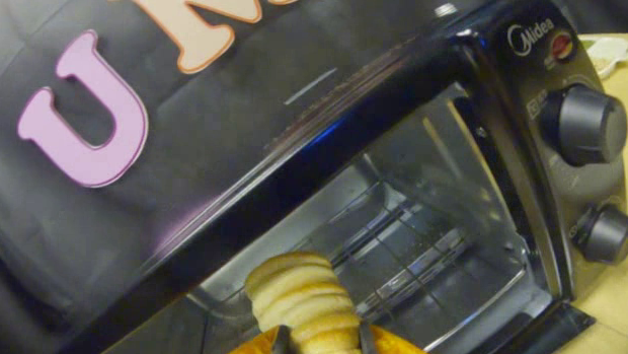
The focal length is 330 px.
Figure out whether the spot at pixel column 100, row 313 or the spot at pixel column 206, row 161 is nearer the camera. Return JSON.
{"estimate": "spot at pixel column 100, row 313"}
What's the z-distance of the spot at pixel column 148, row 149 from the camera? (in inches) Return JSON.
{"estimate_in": 23.7}
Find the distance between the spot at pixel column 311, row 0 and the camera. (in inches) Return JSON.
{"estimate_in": 21.5}
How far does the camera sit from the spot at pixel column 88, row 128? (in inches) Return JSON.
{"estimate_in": 22.5}
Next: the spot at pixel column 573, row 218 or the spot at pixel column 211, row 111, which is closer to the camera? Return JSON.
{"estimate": "spot at pixel column 573, row 218"}
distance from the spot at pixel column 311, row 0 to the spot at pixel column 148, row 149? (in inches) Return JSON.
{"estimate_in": 17.9}
